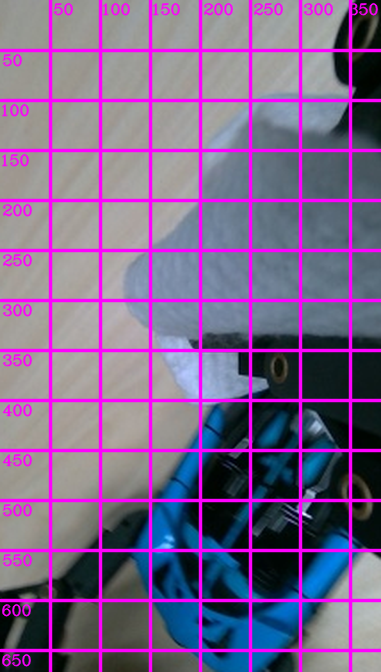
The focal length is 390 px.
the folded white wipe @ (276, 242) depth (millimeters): 65
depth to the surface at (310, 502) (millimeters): 122
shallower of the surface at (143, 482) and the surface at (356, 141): surface at (356, 141)
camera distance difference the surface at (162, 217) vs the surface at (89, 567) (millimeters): 26
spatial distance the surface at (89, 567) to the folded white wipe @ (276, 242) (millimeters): 145
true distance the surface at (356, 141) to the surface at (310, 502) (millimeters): 105
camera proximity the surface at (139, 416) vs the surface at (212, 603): surface at (212, 603)
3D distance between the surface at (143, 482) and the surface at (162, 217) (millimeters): 121
